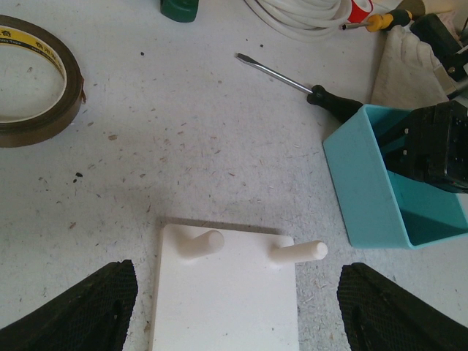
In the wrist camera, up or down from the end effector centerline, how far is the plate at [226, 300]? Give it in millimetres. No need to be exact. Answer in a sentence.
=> The plate is 107 millimetres down.
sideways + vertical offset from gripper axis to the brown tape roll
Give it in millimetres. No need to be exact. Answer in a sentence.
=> Translate 165 millimetres left and 45 millimetres up.
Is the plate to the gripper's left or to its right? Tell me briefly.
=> Left, no doubt.
